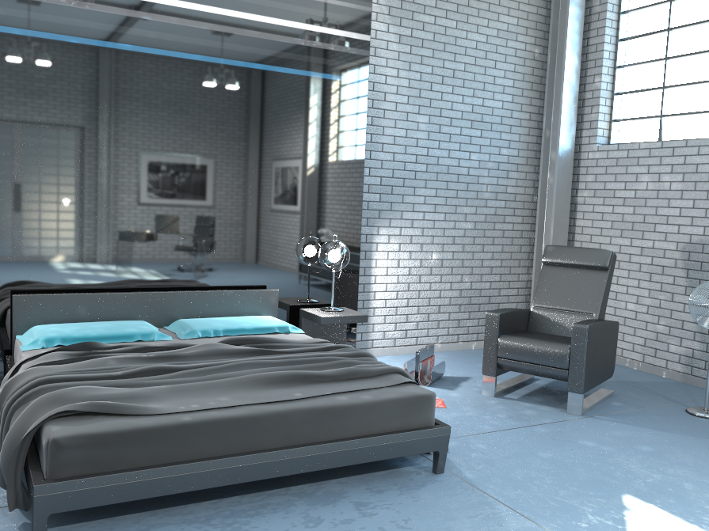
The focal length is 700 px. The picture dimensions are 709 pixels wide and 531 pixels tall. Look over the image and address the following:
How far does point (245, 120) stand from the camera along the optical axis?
5.31 metres

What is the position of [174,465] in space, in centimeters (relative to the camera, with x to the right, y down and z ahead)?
(-73, 82, 288)

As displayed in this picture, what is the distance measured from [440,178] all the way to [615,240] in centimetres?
171

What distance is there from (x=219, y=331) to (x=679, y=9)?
4755 millimetres

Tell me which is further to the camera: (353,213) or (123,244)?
(353,213)

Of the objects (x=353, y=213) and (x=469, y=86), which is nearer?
(x=353, y=213)

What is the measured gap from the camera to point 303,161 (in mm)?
5570

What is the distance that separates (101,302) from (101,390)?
70.5 inches

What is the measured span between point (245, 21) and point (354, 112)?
1102mm

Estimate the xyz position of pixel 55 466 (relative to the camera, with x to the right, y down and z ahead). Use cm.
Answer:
(-114, 77, 270)

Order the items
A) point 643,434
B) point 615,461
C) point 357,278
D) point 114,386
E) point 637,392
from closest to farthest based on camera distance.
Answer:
point 114,386
point 615,461
point 643,434
point 637,392
point 357,278

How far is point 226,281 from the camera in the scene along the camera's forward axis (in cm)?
537

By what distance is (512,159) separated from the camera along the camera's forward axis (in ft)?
22.2

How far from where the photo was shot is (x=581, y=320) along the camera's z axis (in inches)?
190

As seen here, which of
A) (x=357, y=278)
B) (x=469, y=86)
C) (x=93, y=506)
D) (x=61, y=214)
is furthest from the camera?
(x=469, y=86)

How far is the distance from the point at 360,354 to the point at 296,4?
114 inches

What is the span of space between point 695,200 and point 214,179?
152 inches

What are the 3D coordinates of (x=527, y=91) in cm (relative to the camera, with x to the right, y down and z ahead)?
(167, -168, 676)

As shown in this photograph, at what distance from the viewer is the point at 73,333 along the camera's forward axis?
4.31 m

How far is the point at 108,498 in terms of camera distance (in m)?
2.77

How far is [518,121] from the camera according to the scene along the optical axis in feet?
22.1

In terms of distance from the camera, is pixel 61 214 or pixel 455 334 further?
pixel 455 334

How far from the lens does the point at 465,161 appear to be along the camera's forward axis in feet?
21.3
